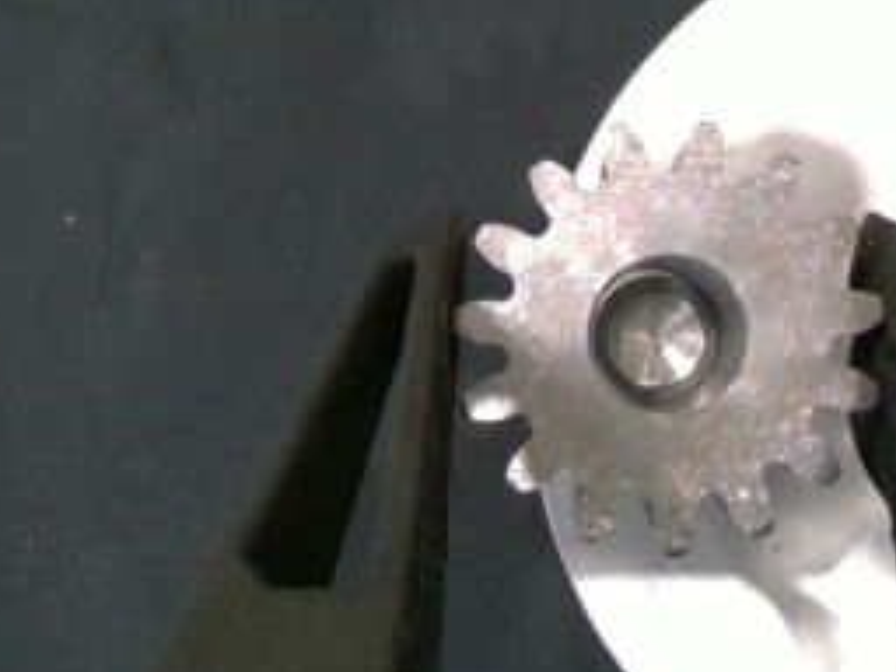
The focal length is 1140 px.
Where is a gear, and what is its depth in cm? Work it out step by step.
Position in the image: (680, 309)
Edges: (664, 178), (679, 552)
Span in the image = √((679 - 664)² + (552 - 178)²) = 374 px
Actual span ≈ 3.6 cm
Depth = focal length × actual span / span in the image = 1140 × 3.6 / 374 = 11.0 cm
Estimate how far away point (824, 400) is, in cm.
10.8
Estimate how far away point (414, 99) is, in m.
0.165
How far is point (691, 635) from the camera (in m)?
0.160
